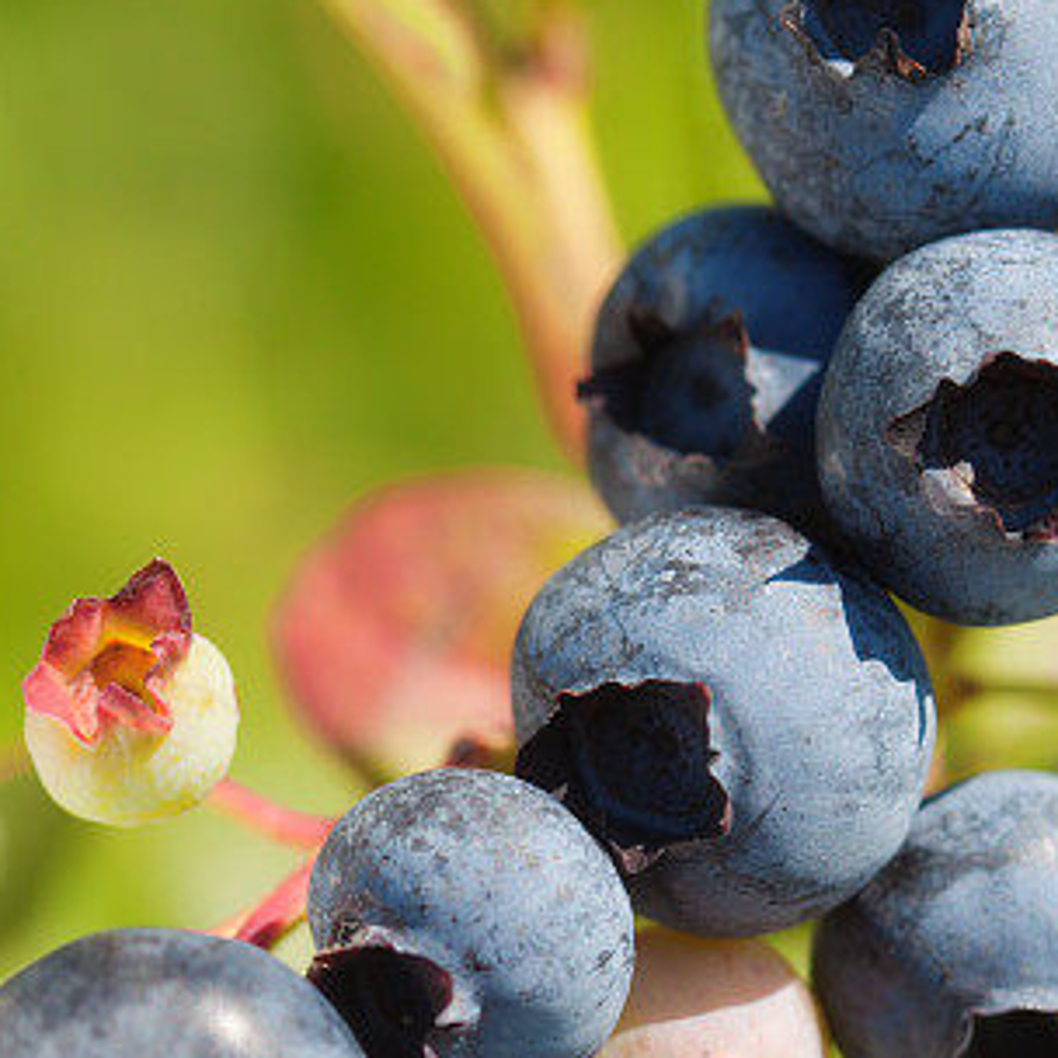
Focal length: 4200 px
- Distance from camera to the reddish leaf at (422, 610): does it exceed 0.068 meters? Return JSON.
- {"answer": true}
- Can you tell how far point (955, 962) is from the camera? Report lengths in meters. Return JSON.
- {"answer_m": 0.117}
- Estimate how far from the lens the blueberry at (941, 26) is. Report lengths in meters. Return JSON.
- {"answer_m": 0.119}
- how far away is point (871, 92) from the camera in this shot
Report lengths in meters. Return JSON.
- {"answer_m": 0.118}
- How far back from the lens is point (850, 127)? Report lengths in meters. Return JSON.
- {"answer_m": 0.119}
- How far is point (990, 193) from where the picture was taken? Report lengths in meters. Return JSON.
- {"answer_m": 0.120}
